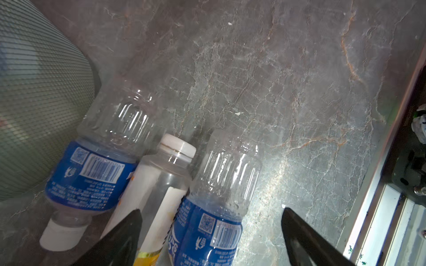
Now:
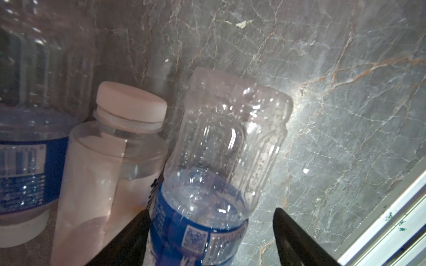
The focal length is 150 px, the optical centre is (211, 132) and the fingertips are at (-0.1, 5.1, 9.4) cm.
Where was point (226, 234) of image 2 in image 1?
[227, 223]
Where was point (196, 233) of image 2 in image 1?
[208, 218]
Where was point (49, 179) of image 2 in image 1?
[115, 189]
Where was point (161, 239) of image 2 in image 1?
[184, 228]
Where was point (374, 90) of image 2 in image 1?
[314, 153]
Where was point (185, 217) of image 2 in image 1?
[202, 208]
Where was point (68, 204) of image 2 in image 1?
[128, 206]
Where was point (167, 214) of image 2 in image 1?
[190, 208]
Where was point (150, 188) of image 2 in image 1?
[180, 201]
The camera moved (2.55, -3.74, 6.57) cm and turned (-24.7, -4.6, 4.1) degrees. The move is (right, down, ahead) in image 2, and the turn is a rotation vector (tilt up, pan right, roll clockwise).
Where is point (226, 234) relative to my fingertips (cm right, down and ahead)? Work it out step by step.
Match in image 1: (227, 223)
Lens distortion: small
Without the rotation = (227, 223) rotated by (24.7, 4.6, -4.1) degrees = (240, 148)
Shift in y = 148 - 234 = -86 px
Pixels from centre = 148 - 132 = 16 px
Depth = (focal length * move down - pixels from centre * move ahead) / shift = (150 * (-3.74) - 16 * 6.57) / (-86) = (-561 - 105.12) / (-86) = -666.12 / (-86) = 7.7 cm
Right of the camera ~ 0.8 cm
Down from the camera ~ 5.0 cm
From the fingertips = (right, down, depth) - fingertips = (0.8, 5.0, 7.7) - (-0.1, 5.1, 9.4) = (0.9, -0.1, -1.7) cm
Between the fingers? yes
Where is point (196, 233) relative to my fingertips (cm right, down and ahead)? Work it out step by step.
Match in image 1: (208, 218)
Lens distortion: small
Without the rotation = (208, 218) rotated by (24.7, 4.6, -4.1) degrees = (223, 145)
Shift in y = 145 - 233 = -88 px
Pixels from centre = 145 - 132 = 13 px
Depth = (focal length * move down - pixels from centre * move ahead) / shift = (150 * (-3.74) - 13 * 6.57) / (-88) = (-561 - 85.41) / (-88) = -646.41 / (-88) = 7.3 cm
Right of the camera ~ -0.7 cm
Down from the camera ~ 4.7 cm
From the fingertips = (right, down, depth) - fingertips = (-0.7, 4.7, 7.3) - (-0.1, 5.1, 9.4) = (-0.6, -0.4, -2.1) cm
Between the fingers? maybe
